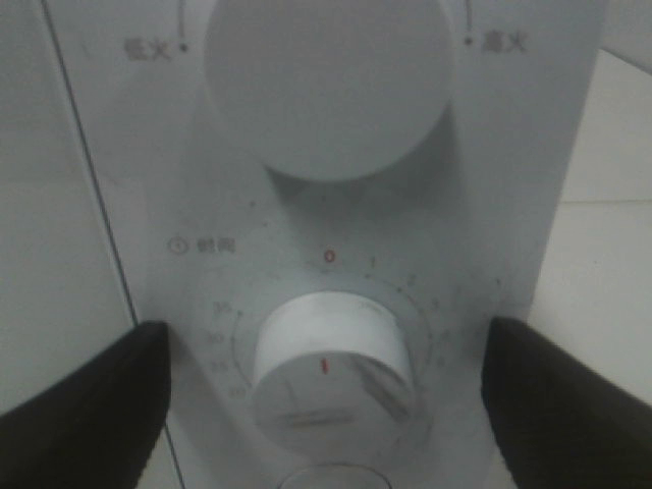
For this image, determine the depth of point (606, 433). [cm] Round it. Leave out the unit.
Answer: 7
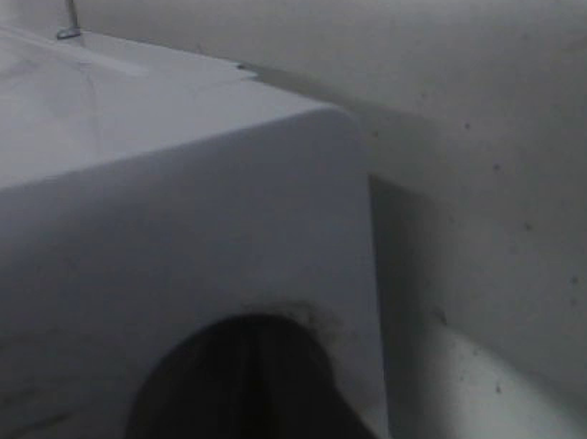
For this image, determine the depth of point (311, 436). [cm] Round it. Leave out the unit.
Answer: 8
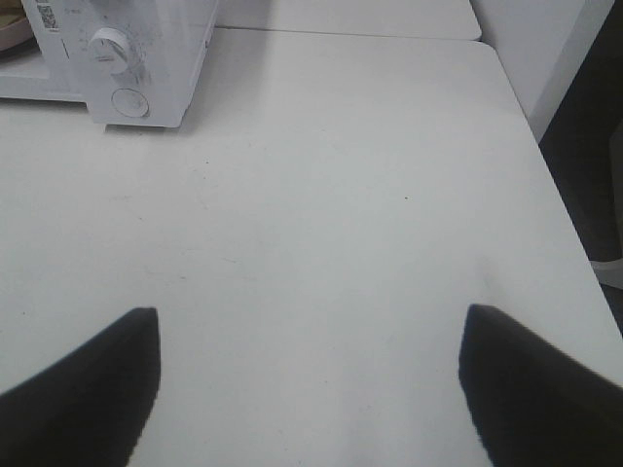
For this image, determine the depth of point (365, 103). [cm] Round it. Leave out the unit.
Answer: 59
